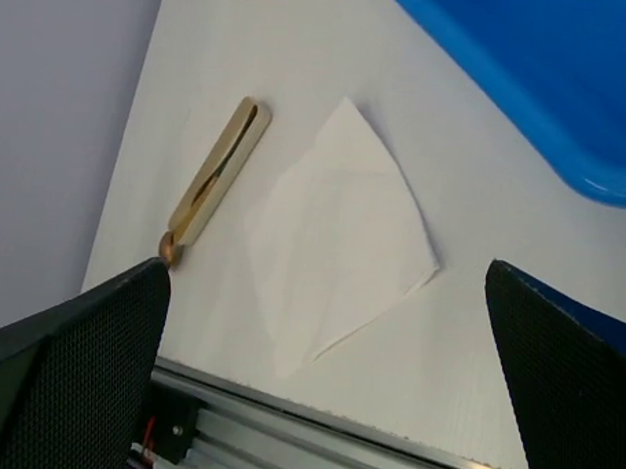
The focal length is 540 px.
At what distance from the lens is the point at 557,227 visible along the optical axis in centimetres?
36.0

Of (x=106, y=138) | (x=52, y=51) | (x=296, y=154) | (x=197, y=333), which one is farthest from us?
(x=106, y=138)

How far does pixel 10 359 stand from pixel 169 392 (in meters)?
0.574

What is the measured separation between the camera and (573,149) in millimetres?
238

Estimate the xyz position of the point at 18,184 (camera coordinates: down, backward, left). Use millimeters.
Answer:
(-77, -840, 454)

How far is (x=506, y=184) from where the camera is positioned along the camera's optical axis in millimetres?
394

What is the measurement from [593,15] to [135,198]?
0.650 meters

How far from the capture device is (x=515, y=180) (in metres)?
0.389

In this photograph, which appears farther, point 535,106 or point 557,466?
point 535,106

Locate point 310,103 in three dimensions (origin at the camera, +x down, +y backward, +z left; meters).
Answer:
(-0.141, -0.574, 0.003)

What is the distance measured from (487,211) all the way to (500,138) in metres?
0.058

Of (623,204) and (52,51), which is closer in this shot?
(623,204)

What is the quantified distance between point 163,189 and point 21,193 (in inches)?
10.10

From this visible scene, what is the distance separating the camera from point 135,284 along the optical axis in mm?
124

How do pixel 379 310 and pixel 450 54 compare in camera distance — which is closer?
pixel 450 54

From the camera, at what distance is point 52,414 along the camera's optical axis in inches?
3.58

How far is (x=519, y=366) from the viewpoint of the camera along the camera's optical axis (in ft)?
0.397

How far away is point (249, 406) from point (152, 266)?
43.3cm

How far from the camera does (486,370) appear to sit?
1.231 ft

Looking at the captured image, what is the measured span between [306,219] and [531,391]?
42.9 centimetres

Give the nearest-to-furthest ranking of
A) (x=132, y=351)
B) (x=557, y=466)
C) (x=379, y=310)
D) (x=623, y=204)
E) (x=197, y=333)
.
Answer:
(x=557, y=466), (x=132, y=351), (x=623, y=204), (x=379, y=310), (x=197, y=333)

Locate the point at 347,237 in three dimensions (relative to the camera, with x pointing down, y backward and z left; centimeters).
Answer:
(0.2, -49.3, -3.2)

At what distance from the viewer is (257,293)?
0.565 metres
